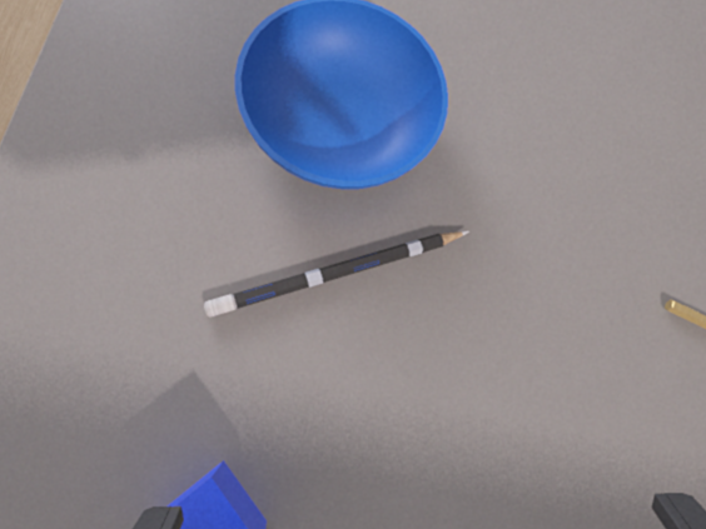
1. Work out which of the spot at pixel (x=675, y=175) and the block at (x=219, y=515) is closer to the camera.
The block at (x=219, y=515).
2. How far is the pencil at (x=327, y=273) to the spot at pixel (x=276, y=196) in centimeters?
5.0 centimeters.
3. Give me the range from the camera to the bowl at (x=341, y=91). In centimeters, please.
27.1 centimeters.
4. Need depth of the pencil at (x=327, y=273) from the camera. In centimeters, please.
24.4 centimeters.
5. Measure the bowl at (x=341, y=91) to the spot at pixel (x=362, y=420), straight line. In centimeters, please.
17.6 centimeters.
